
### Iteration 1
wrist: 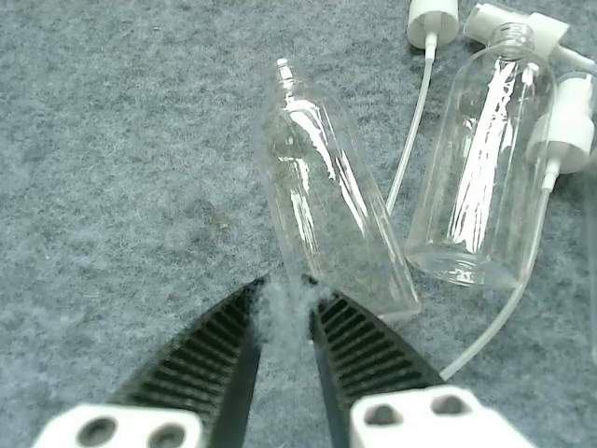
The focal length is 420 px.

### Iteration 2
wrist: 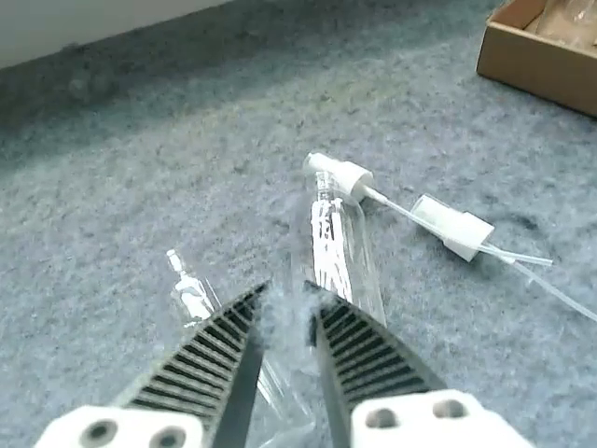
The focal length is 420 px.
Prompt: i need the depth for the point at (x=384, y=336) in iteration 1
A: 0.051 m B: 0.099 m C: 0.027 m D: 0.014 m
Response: B

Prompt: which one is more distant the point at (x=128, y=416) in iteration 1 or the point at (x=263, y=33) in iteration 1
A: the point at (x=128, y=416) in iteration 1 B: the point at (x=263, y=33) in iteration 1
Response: B

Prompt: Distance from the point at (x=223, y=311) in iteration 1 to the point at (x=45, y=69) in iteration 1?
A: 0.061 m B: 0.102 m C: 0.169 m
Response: C

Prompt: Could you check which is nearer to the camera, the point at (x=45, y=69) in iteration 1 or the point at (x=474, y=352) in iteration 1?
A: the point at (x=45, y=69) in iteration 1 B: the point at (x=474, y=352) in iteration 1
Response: B

